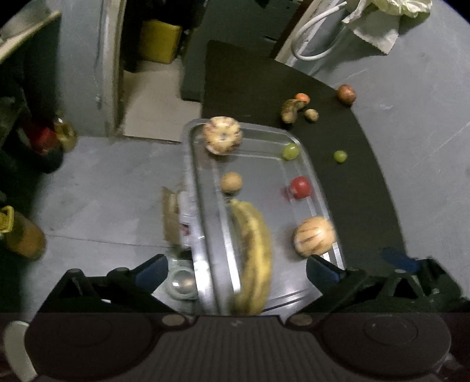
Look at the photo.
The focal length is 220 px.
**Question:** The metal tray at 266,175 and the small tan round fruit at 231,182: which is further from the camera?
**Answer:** metal tray

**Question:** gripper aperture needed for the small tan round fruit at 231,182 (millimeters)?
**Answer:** 26

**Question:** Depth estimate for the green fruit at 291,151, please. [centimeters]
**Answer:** 33.1

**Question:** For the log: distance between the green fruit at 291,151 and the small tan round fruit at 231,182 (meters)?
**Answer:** 0.132

